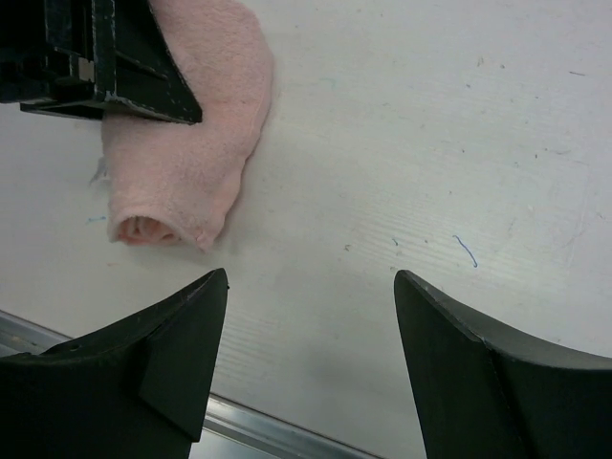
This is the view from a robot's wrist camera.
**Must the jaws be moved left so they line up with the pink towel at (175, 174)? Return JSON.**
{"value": true}

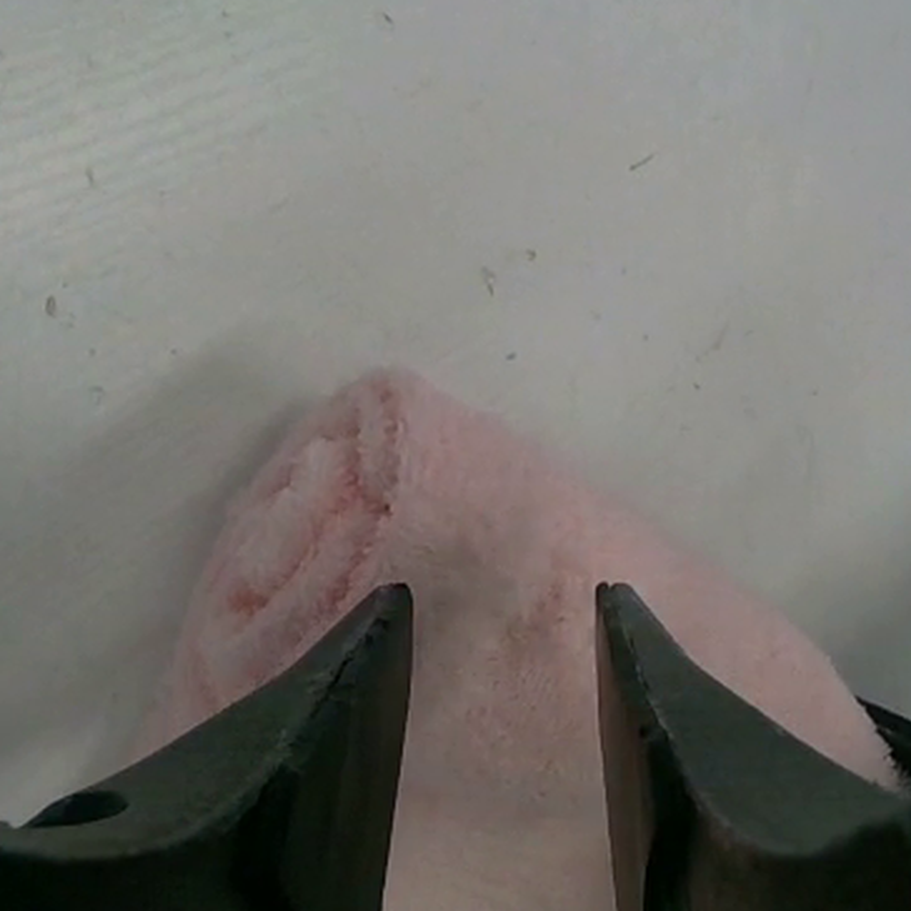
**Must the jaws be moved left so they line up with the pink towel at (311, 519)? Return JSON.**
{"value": true}

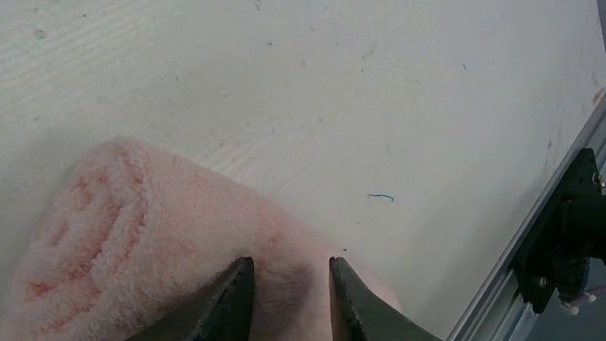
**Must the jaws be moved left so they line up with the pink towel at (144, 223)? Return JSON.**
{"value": true}

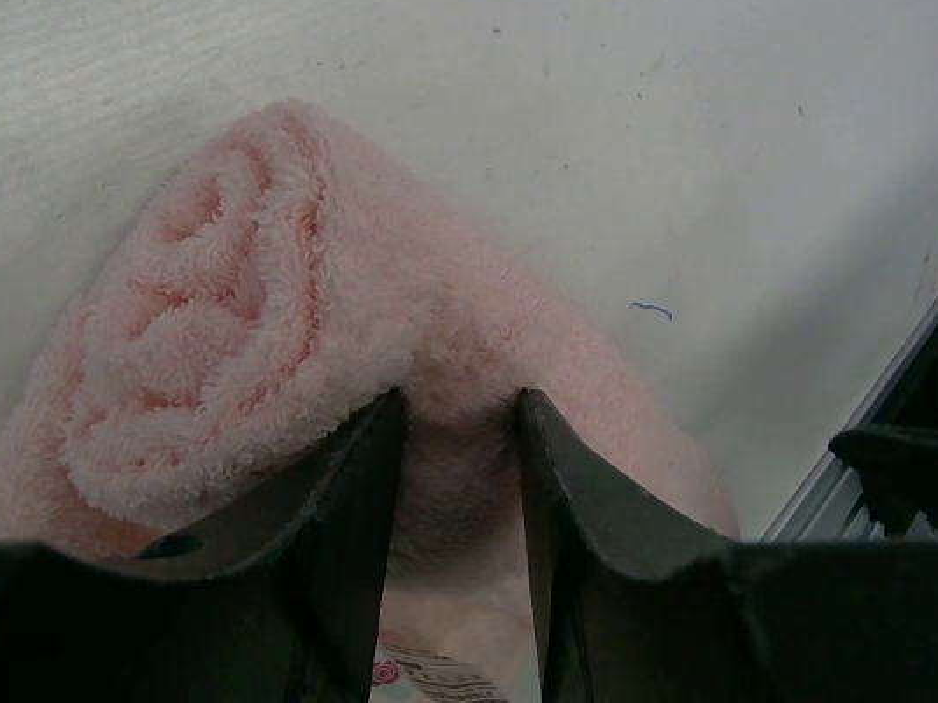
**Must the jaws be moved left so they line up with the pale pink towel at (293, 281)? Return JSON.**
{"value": true}

